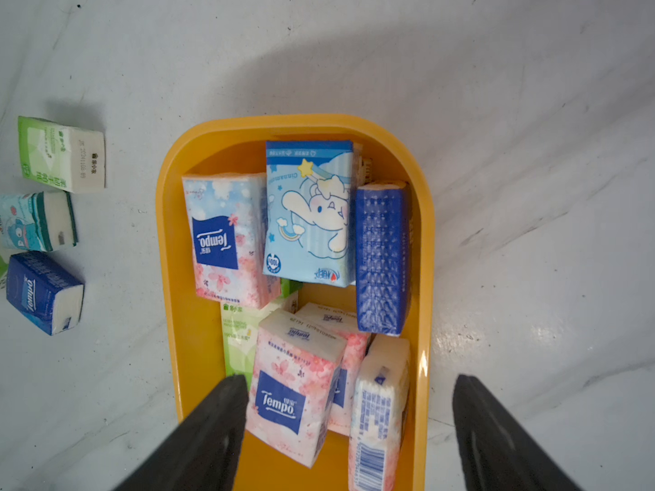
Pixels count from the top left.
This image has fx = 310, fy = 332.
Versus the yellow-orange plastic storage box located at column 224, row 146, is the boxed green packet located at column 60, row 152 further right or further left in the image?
left

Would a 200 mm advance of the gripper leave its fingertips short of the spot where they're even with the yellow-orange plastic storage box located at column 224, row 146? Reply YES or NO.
NO

